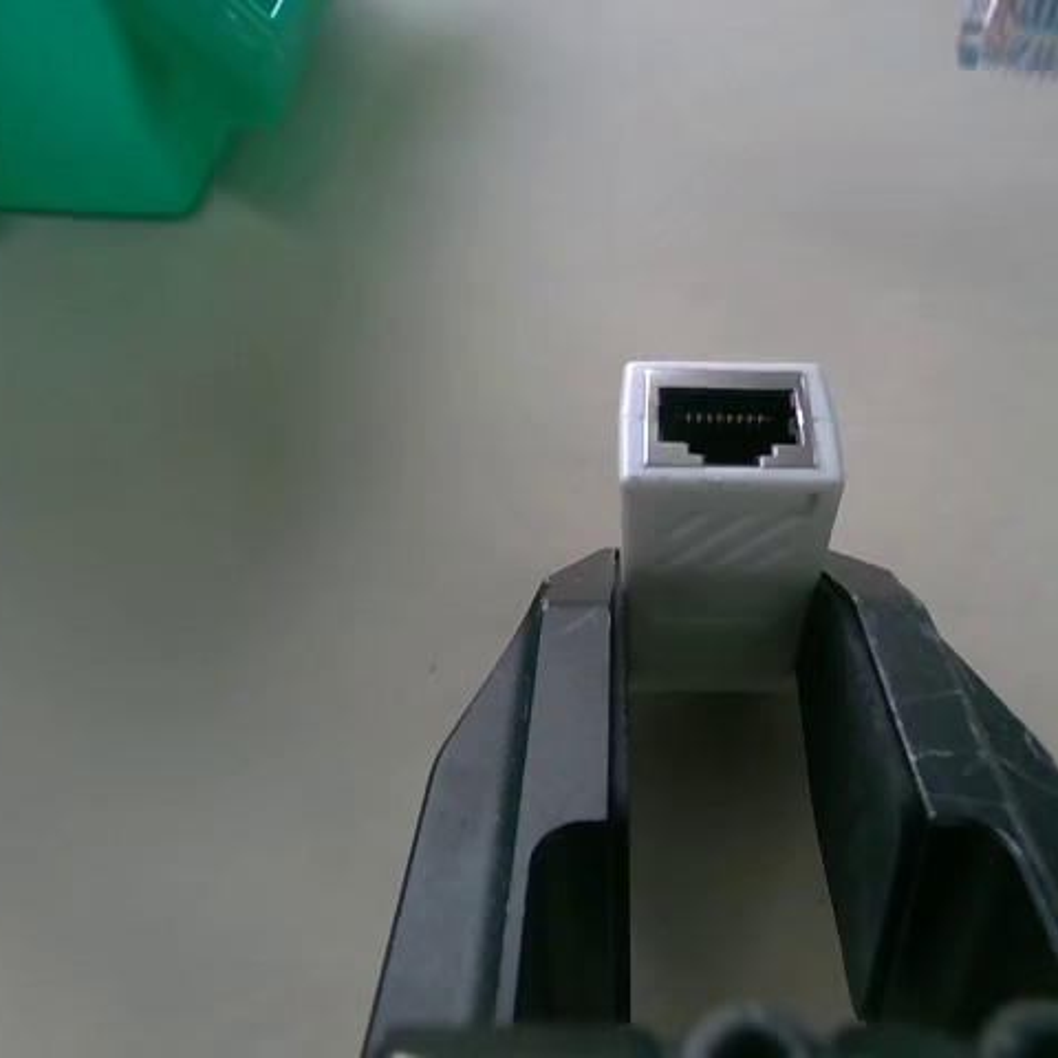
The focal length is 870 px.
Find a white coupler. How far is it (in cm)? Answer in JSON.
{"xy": [724, 474], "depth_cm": 7.9}
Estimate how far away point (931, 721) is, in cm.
6.6
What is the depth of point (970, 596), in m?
0.112
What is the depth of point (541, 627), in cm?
7.8
